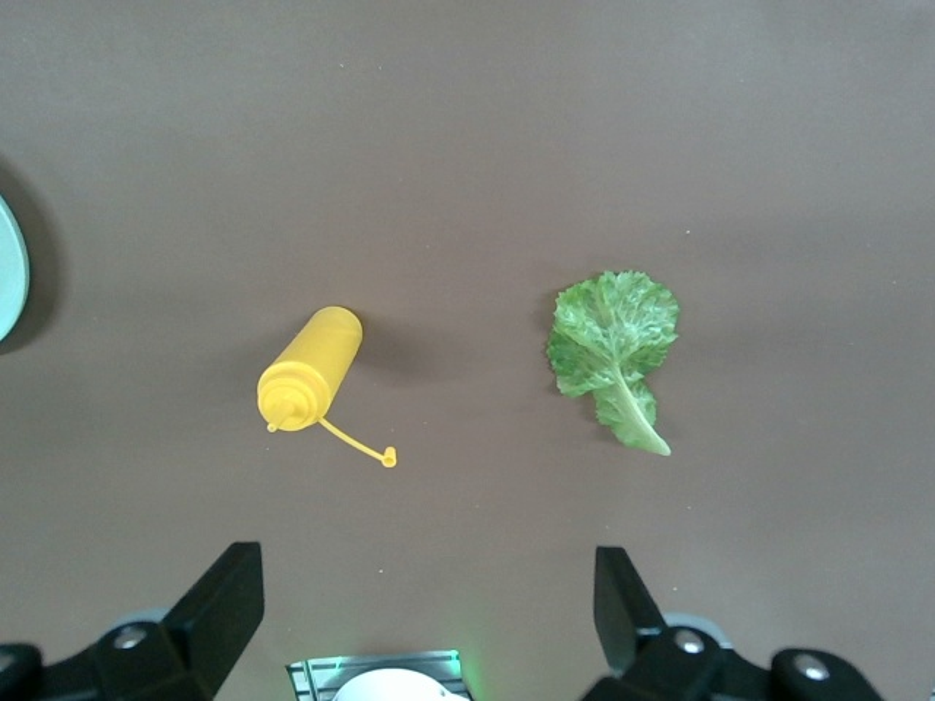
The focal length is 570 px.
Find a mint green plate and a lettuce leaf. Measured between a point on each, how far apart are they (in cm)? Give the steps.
Mint green plate: at (15, 262), depth ~ 45.3 cm
Lettuce leaf: at (611, 336), depth ~ 48.4 cm
Gap in the image plane ~ 49.2 cm
Depth gap = 48.4 - 45.3 = 3.1 cm
Total distance = sqrt(gap in the image plane**2 + depth gap**2) = sqrt(49.2**2 + 3.1**2) = 49.3 cm
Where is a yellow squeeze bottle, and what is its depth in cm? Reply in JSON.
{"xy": [297, 387], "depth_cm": 35.5}
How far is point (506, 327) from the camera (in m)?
0.50
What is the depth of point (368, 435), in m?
0.54
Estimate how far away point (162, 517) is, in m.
0.57
